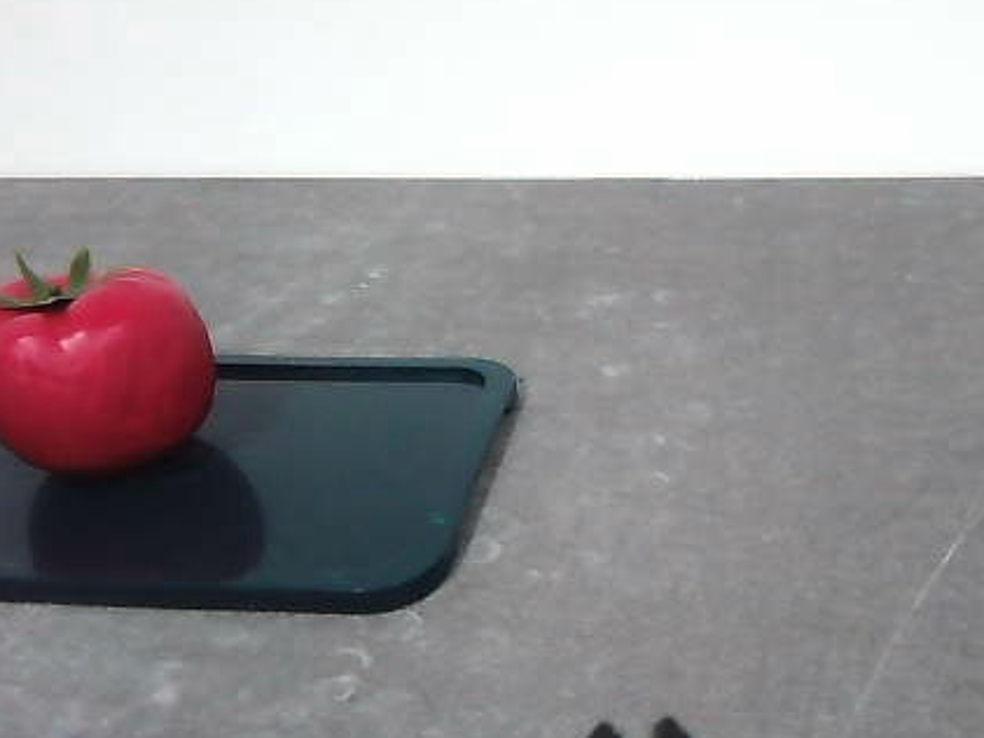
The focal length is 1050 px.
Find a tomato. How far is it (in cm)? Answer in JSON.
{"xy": [89, 377], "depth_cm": 35.5}
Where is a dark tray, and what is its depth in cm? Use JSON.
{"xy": [319, 496], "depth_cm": 37.5}
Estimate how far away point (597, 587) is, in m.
0.334
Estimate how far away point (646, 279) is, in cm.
54.7
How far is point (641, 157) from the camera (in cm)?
68.3
